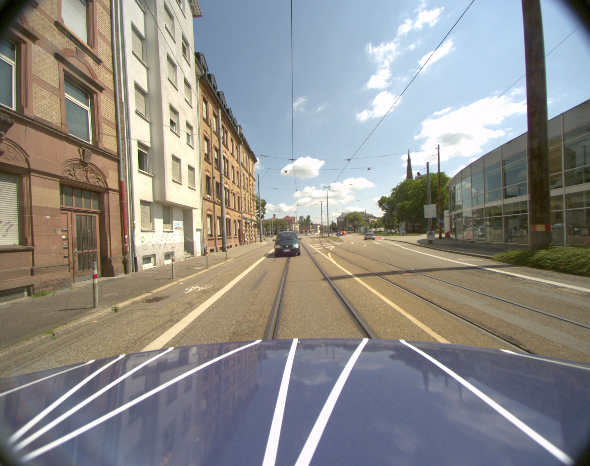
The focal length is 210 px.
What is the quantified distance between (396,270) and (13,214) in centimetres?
1198

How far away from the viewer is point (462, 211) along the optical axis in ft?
68.0

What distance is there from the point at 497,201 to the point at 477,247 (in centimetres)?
714

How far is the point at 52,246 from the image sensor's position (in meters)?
6.15

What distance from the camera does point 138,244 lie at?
31.1 feet

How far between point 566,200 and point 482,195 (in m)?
7.07

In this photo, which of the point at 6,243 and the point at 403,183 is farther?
the point at 403,183

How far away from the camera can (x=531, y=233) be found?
26.3 ft

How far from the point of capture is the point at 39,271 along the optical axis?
5.82 meters

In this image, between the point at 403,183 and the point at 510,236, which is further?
the point at 403,183

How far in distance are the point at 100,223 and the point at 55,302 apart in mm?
3454

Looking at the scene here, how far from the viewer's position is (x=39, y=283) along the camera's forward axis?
5698 mm

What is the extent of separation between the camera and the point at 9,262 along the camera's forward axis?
525 cm

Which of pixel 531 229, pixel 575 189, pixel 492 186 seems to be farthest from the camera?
pixel 492 186

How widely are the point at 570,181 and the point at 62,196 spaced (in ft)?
78.3

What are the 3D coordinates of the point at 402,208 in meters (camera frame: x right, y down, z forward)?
(36.42, -9.26, 70.77)

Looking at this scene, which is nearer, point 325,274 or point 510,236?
point 325,274

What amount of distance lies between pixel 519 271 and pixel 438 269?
2540mm

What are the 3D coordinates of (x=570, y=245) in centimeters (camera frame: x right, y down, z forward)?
(1428, 54, 1078)

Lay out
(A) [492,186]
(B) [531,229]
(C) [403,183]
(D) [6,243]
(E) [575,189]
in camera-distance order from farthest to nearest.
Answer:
(C) [403,183], (A) [492,186], (E) [575,189], (B) [531,229], (D) [6,243]

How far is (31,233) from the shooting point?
18.6 feet

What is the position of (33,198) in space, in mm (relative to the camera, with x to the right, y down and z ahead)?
(-7271, -1032, 5734)

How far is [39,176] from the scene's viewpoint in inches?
233
